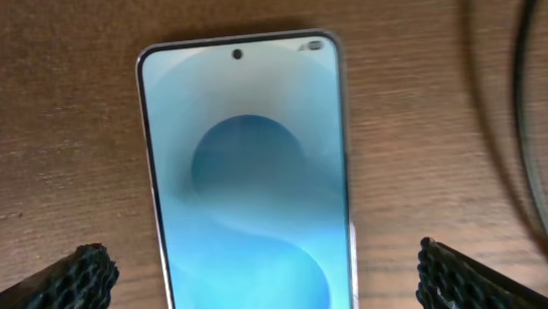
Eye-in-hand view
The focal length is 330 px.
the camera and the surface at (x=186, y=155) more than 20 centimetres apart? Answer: No
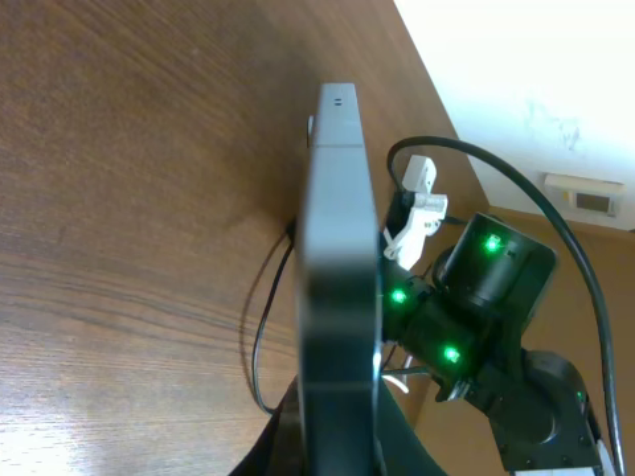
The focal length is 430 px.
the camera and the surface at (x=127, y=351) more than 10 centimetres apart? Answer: Yes
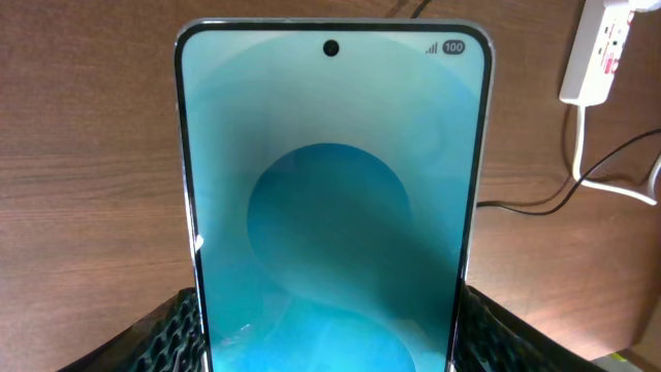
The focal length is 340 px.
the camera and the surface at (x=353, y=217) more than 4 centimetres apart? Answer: Yes
